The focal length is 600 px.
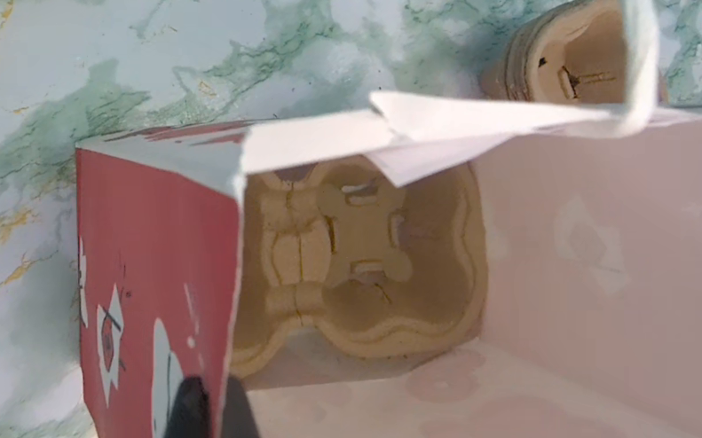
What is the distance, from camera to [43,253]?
297 millimetres

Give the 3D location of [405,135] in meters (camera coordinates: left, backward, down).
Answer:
(-0.009, -0.113, -0.015)

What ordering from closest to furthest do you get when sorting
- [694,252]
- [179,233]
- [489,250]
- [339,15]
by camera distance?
[179,233], [694,252], [489,250], [339,15]

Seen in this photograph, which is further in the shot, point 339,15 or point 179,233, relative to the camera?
point 339,15

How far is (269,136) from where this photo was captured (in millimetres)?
101

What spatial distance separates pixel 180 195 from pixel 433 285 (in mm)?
283

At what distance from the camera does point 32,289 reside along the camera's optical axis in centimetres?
29.6

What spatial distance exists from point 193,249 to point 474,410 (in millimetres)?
241

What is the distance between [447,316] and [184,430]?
0.284 metres

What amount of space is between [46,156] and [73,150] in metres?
0.014

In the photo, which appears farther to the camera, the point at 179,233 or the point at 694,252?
the point at 694,252

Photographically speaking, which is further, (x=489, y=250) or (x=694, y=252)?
(x=489, y=250)

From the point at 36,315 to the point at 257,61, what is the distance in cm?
18.3

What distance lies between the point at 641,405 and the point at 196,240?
0.254 metres

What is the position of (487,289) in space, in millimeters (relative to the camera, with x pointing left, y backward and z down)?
(-67, -363, 30)

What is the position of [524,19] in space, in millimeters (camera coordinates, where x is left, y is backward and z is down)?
(-124, -465, -140)

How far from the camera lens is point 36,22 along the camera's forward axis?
0.919 ft

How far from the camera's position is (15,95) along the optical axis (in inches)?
10.98

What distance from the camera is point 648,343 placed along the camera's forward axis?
0.294 metres

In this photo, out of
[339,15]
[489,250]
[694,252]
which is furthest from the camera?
[339,15]

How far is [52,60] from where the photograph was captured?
0.287m

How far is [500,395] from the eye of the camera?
12.69 inches

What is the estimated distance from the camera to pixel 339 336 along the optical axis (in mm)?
341
